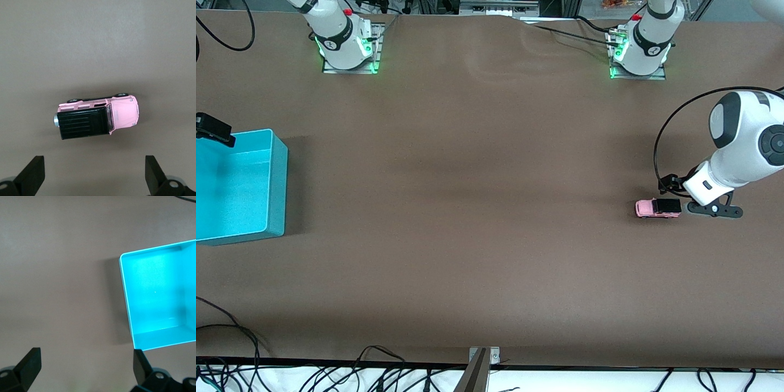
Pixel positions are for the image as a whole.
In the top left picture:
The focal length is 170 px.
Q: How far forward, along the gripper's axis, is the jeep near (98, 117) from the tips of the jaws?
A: Approx. 8.8 centimeters
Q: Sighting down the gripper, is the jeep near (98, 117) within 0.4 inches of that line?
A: No
